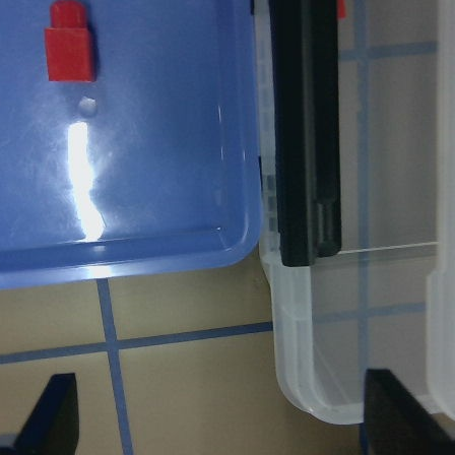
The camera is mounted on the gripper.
Where's the lid at (119, 175) relative to you, gripper frame, all three ways in mm? Use a full sentence.
Your fingertips get to the lid at (119, 175) if you move the hand 67mm to the left, 62mm up and 244mm forward.

Across and up/down, how far is the red block at (69, 43) from where the TCP is pointing in mm? Use a full sentence.
For the TCP to aim directly at the red block at (69, 43), the required in-plane correction is 95mm to the left and 159mm up.

